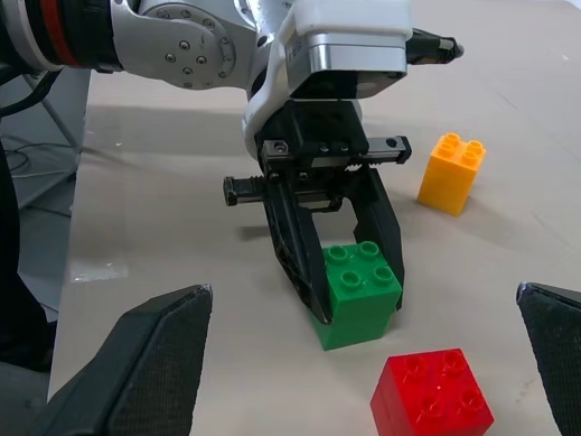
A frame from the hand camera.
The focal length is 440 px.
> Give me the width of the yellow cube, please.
approx. 1.2 inches
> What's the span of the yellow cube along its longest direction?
approx. 1.8 inches
